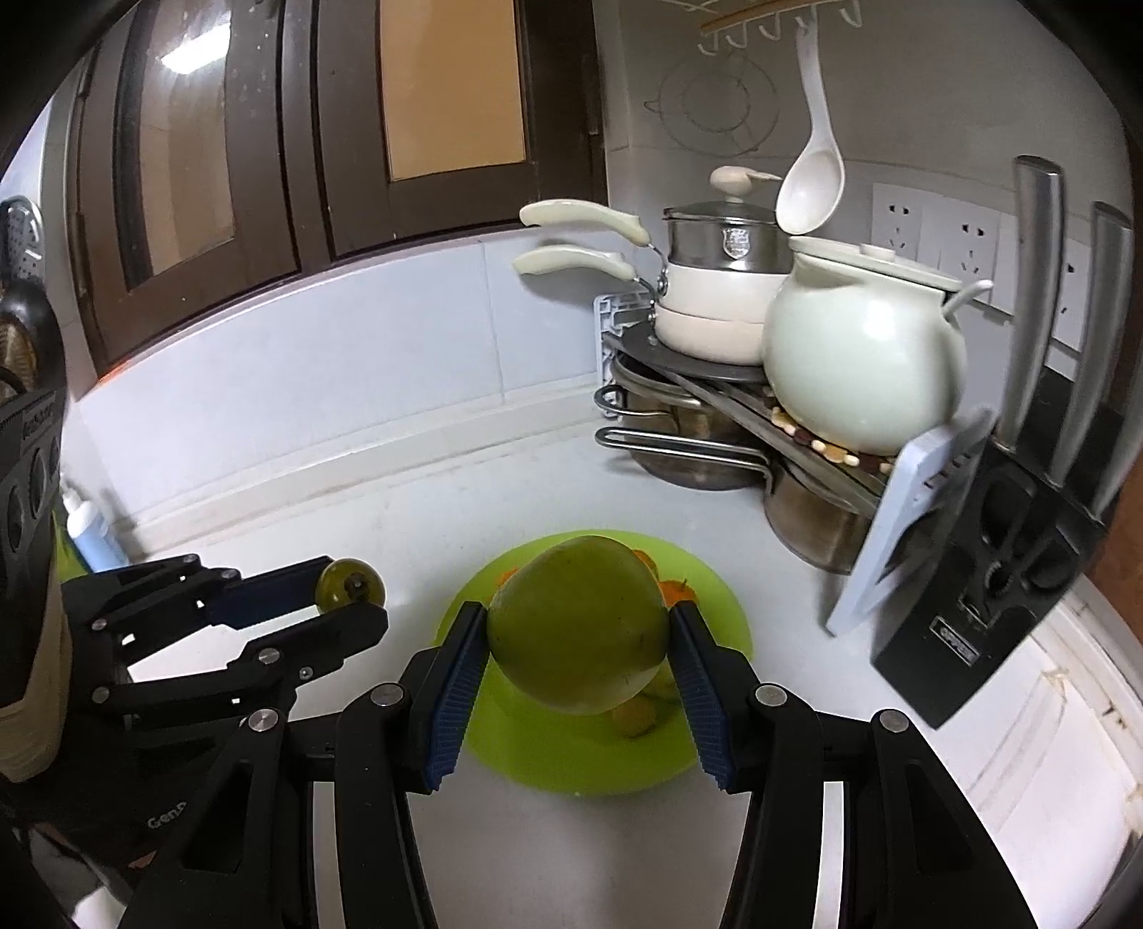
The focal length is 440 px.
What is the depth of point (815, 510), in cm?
32.3
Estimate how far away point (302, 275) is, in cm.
40.4
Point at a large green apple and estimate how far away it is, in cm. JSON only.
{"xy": [579, 626], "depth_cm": 9.9}
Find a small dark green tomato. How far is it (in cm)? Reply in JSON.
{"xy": [348, 584], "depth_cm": 14.4}
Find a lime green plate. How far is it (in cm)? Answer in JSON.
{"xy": [543, 758], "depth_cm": 22.5}
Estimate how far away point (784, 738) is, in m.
0.061
